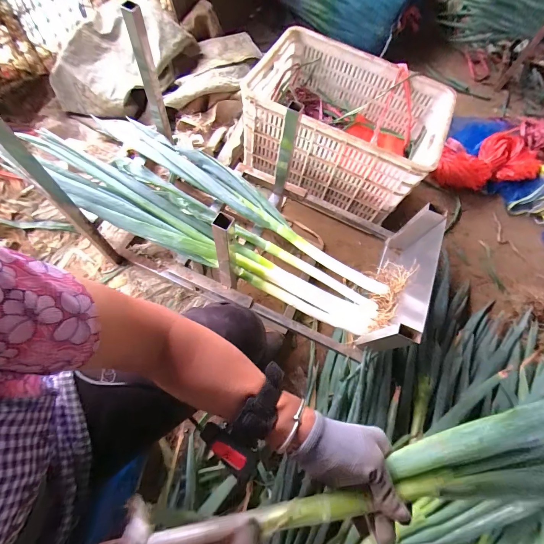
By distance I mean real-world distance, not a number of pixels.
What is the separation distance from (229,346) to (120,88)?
3.214ft

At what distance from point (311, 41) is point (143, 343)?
0.947 meters

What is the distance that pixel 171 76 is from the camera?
0.969 m

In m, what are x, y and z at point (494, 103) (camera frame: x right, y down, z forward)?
(0.989, -0.750, 1.272)

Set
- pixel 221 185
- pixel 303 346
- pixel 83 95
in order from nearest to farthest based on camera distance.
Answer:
pixel 221 185 → pixel 303 346 → pixel 83 95

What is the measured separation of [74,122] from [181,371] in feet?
3.492

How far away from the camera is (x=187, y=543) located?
30.3 cm

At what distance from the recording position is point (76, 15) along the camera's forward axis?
94.6cm

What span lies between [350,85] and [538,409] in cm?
91.1

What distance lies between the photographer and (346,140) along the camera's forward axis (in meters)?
0.688

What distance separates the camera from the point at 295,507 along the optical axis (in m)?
0.303

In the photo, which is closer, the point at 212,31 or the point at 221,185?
the point at 221,185

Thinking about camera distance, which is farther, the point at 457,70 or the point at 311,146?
the point at 457,70

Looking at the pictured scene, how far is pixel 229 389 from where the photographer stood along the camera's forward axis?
0.291 metres

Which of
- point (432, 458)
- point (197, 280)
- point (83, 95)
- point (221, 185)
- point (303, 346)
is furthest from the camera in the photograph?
point (83, 95)

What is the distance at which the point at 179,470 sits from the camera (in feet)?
2.025

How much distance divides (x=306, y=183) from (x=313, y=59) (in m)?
0.364

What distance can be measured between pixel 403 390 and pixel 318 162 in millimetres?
618

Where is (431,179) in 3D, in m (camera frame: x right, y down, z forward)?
(0.553, -0.321, 0.992)

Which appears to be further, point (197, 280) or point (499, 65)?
point (499, 65)

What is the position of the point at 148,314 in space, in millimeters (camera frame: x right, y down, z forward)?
(-121, 42, 279)

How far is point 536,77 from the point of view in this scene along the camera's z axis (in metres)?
1.309

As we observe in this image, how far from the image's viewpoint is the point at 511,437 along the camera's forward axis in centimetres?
29.2
